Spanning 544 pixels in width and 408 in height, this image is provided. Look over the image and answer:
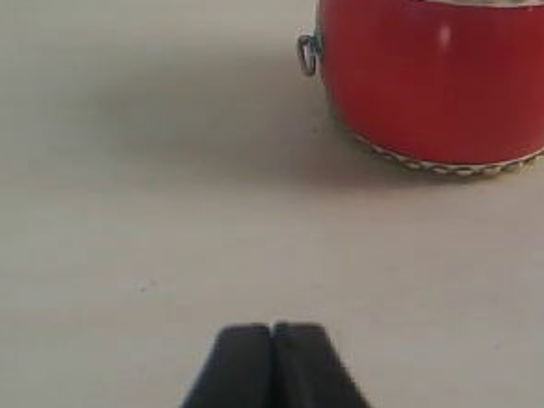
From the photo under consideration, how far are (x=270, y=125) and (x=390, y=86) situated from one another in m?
0.085

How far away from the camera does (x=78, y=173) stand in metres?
0.435

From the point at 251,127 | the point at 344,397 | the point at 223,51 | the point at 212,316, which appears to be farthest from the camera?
the point at 223,51

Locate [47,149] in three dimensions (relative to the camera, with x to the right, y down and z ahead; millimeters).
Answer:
(-111, -27, 451)

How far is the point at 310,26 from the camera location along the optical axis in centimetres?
55.8

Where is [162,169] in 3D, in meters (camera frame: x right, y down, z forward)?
(-0.053, -0.017, 0.439)

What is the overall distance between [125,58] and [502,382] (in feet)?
0.951

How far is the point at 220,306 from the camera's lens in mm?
368

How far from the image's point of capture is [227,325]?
0.360 m

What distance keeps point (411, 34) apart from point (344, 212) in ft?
0.282

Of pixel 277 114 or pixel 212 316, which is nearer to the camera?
pixel 212 316

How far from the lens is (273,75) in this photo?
511 mm

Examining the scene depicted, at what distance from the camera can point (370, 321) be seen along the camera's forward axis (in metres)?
0.364

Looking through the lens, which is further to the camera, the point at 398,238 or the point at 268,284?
the point at 398,238

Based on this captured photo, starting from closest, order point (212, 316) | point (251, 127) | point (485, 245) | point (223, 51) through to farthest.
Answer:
point (212, 316) → point (485, 245) → point (251, 127) → point (223, 51)

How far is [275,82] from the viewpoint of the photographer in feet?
1.659

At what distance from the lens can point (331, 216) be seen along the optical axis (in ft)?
1.359

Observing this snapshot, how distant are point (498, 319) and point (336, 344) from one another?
66mm

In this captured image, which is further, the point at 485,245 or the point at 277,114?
the point at 277,114

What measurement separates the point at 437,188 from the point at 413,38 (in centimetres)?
7.9

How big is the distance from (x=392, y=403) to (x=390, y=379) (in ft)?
0.037

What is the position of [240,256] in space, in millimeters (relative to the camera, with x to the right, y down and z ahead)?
(-14, 23, 392)

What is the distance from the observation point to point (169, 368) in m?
0.343
